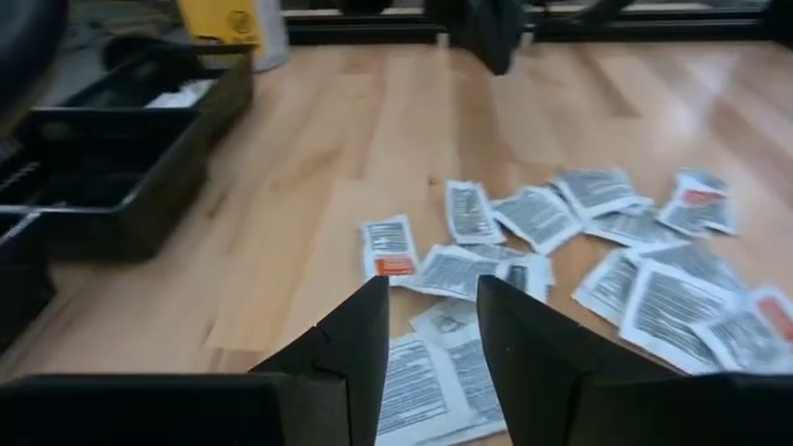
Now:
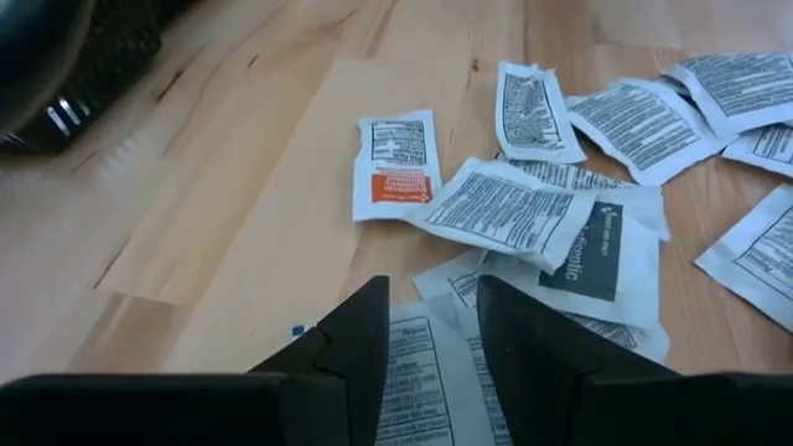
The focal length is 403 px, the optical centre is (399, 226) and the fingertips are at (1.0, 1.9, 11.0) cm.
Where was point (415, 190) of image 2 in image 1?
[403, 267]
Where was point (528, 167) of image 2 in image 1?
[471, 248]
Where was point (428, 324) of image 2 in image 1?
[422, 343]
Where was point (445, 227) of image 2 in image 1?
[425, 287]
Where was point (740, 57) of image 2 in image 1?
[590, 172]
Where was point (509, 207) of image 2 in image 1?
[462, 272]
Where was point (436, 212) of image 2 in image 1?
[419, 279]
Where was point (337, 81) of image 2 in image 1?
[339, 197]
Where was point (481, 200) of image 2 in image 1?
[445, 269]
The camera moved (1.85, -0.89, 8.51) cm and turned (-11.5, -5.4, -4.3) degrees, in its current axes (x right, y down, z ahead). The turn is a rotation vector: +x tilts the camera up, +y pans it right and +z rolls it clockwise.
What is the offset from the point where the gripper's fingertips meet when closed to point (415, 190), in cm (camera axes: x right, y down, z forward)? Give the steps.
In image 1: (403, 267)
Lens distortion: small
Without the rotation = (403, 267) rotated by (11.5, 5.4, 4.3) degrees = (441, 187)
Disparity in x = 441 - 415 = 26 px
Pixels from centre = 441 - 399 = 42 px
Depth = (focal length * move right - pixels from centre * move ahead) / disparity = (403 * 1.85 - 42 * 8.51) / 26 = (745.55 - 357.42) / 26 = 388.13 / 26 = 14.9 cm
Right of the camera = (x - centre x) * depth / focal length = (415 - 399) * 14.9 / 403 = 0.6 cm
Down from the camera = (y - centre y) * depth / focal length = (190 - 226) * 14.9 / 403 = -1.3 cm
Offset = (right, down, depth) - fingertips = (0.6, -1.3, 14.9) - (1.0, 1.9, 11.0) = (-0.4, -3.2, 3.9) cm
Between the fingers? no
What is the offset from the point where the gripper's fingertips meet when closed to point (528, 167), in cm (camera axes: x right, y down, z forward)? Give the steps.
In image 1: (471, 248)
Lens distortion: small
Without the rotation = (471, 248) rotated by (11.5, 5.4, 4.3) degrees = (513, 173)
Disparity in x = 513 - 528 = -15 px
Pixels from centre = 513 - 399 = 114 px
Depth = (focal length * move right - pixels from centre * move ahead) / disparity = (403 * 1.85 - 114 * 8.51) / (-15) = (745.55 - 970.14) / (-15) = -224.59 / (-15) = 15.0 cm
Right of the camera = (x - centre x) * depth / focal length = (528 - 399) * 15.0 / 403 = 4.8 cm
Down from the camera = (y - centre y) * depth / focal length = (167 - 226) * 15.0 / 403 = -2.2 cm
Offset = (right, down, depth) - fingertips = (4.8, -2.2, 15.0) - (1.0, 1.9, 11.0) = (3.8, -4.1, 4.0) cm
Between the fingers? no
